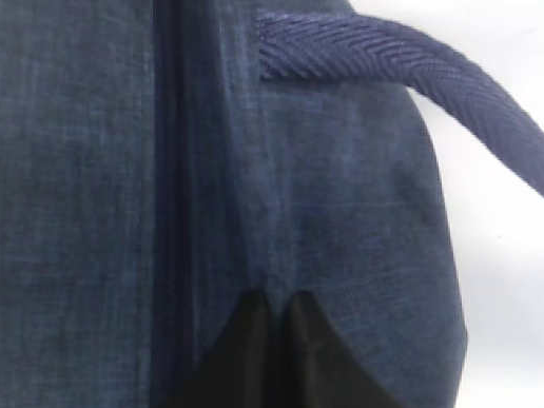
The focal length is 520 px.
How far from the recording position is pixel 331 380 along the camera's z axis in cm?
8.1

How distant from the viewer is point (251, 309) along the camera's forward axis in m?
0.105

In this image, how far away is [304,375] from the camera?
0.083m

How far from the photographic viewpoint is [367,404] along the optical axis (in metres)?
0.075

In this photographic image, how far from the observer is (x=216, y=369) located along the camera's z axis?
8.4 cm

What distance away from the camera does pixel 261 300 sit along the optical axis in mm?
109
